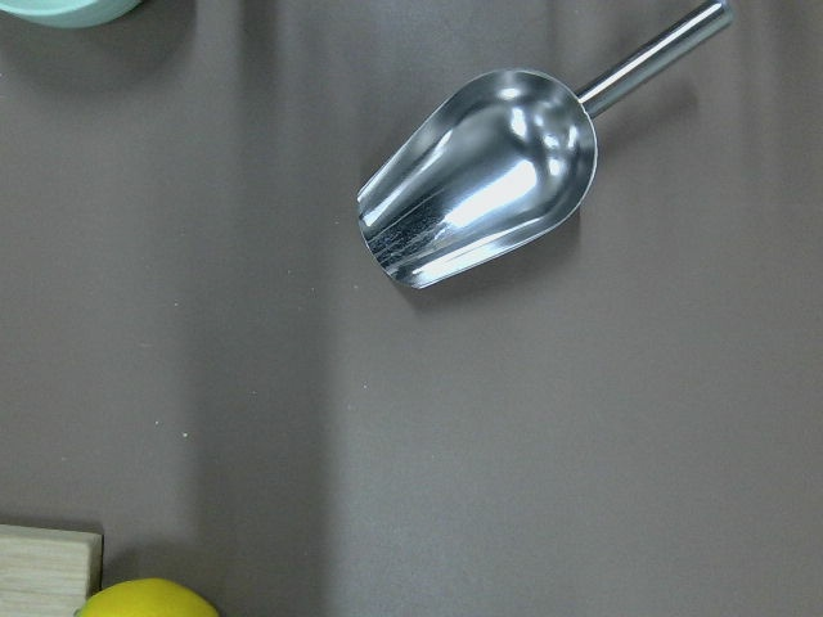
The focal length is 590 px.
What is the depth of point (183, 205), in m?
0.380
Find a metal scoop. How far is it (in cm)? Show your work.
Location: (498, 166)
Edge pixels: (492, 72), (593, 173)
Span in pixels = √((593 - 492)² + (173 - 72)²) = 143 px
Actual span ≈ 8.2 cm
Distance from the camera = focal length · actual span / span in pixels = 590 · 8.2 / 143 = 33.8 cm
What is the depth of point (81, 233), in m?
0.381
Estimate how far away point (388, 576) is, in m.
0.376
